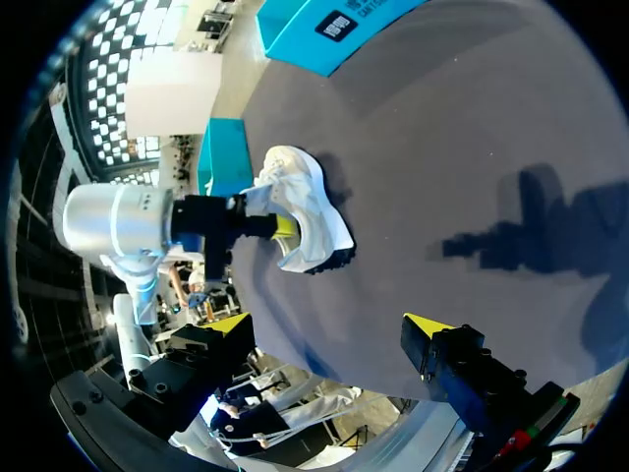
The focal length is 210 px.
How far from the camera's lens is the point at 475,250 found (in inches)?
7.96

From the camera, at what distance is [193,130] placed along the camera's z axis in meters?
4.76

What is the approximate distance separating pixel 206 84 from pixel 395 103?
6.25 meters

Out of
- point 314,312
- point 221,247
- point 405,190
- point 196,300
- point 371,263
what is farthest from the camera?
point 196,300

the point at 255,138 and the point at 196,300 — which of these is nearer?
the point at 255,138

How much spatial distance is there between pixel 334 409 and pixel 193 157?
8.34 meters

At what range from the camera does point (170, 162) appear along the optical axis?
18.286ft

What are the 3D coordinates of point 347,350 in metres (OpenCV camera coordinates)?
(0.042, 0.238, 0.407)

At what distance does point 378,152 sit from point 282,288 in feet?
1.48

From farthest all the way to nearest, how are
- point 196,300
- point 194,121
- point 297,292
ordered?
point 194,121 → point 196,300 → point 297,292

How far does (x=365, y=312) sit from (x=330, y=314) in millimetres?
103

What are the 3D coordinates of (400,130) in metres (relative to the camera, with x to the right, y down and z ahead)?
(0.101, -0.156, 0.246)

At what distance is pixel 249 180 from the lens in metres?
0.61

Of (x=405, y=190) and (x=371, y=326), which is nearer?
(x=405, y=190)

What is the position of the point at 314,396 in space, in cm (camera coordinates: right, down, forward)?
(-17.5, 202.8, 214.7)

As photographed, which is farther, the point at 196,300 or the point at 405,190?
the point at 196,300

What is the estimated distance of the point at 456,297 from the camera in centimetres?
22.6

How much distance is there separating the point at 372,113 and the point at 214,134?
0.58 metres

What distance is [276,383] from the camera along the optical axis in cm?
299.7

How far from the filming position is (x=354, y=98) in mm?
290

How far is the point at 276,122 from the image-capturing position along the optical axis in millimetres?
477

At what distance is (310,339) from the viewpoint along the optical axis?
0.52m
